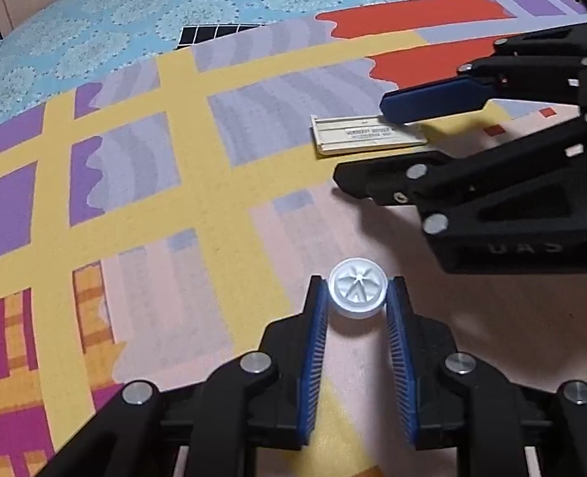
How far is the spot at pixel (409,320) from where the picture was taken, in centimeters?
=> 9.8cm
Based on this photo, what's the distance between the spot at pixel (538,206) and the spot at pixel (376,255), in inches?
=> 3.0in
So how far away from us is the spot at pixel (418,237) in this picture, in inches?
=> 6.2in
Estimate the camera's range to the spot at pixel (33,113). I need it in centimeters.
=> 22.1cm
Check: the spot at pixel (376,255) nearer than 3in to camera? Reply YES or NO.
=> NO
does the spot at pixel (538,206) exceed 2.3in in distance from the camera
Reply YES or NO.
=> YES
